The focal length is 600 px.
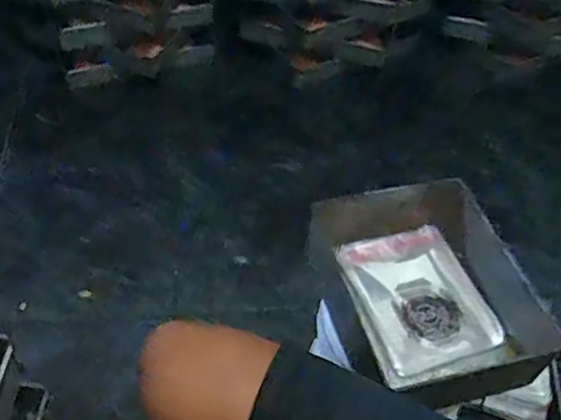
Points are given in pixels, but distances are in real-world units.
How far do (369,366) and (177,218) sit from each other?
66.5 cm

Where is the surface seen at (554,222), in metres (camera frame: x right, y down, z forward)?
(0.663, 0.030, 1.490)

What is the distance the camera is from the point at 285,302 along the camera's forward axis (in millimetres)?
1176

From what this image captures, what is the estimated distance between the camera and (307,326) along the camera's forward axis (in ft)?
3.830

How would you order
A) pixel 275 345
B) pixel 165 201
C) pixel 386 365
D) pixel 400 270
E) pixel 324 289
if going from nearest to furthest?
pixel 275 345 < pixel 386 365 < pixel 400 270 < pixel 324 289 < pixel 165 201

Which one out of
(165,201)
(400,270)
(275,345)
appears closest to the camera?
(275,345)

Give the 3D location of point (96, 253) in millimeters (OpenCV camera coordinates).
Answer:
(-359, 85, 1166)

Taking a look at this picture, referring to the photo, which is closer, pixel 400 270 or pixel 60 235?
pixel 400 270

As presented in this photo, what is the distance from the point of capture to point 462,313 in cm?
76.6

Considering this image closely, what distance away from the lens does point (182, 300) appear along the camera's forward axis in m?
1.178

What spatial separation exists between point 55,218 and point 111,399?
0.424 m

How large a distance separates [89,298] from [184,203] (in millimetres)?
277

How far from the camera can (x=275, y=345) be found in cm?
52.2

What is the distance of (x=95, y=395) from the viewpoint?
1036 millimetres

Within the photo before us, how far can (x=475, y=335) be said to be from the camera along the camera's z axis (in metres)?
0.743

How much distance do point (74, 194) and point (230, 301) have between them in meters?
0.408

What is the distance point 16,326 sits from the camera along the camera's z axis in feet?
3.624

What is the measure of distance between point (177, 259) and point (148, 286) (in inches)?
3.01

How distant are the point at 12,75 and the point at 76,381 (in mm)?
945

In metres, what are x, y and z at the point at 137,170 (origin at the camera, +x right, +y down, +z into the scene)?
(-0.309, -0.085, 1.291)

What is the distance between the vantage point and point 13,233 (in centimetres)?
124.3

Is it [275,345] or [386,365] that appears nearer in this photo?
[275,345]

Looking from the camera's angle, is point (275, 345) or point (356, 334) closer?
point (275, 345)
